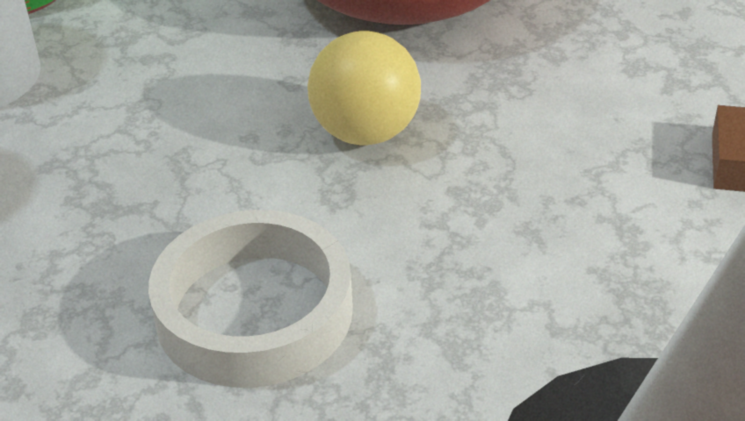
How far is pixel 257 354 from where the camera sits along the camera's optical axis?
55.6 cm

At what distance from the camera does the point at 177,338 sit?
564mm

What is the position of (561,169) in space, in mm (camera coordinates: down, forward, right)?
(-22, 679, 103)

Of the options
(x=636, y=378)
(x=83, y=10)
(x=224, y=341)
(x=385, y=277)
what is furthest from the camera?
(x=83, y=10)

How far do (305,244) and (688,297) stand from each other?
18.8 centimetres

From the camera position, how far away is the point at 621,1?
0.801 meters

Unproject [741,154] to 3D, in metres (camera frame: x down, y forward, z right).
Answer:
(-0.029, 0.651, 0.192)

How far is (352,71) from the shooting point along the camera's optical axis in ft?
2.155

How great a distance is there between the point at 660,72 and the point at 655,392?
0.456 meters

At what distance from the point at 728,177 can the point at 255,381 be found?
273mm

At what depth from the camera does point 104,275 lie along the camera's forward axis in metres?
0.628

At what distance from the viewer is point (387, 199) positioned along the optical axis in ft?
2.180

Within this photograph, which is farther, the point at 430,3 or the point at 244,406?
the point at 430,3

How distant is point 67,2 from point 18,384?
32.9 cm

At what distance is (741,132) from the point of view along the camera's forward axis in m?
0.665

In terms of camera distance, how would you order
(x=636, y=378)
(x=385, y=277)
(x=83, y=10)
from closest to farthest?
(x=636, y=378) < (x=385, y=277) < (x=83, y=10)

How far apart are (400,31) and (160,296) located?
0.914 feet

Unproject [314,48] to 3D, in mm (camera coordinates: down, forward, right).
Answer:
(-100, 772, -36)

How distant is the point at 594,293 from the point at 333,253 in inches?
5.06

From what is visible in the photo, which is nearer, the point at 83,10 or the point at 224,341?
the point at 224,341

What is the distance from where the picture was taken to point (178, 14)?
0.805 meters

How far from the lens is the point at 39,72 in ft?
2.493

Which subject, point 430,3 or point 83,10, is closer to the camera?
point 430,3
